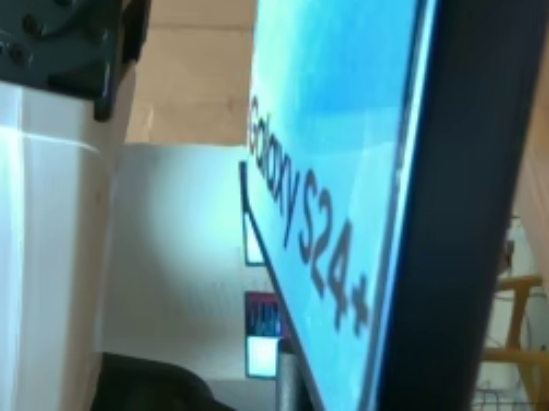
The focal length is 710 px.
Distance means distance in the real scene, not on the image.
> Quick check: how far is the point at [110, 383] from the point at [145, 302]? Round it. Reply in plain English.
A straight line from the point at [110, 383] to the point at [145, 302] would be 11 ft long.
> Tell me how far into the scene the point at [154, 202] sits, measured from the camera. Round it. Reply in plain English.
The point at [154, 202] lies at roughly 11 ft from the camera.
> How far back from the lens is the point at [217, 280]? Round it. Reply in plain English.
From the viewpoint of this photo, the point at [217, 280] is 12 ft away.
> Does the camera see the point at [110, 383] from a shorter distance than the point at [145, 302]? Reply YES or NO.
YES
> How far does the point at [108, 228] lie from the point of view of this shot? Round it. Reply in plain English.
Measured from the camera, the point at [108, 228] is 1 ft away.
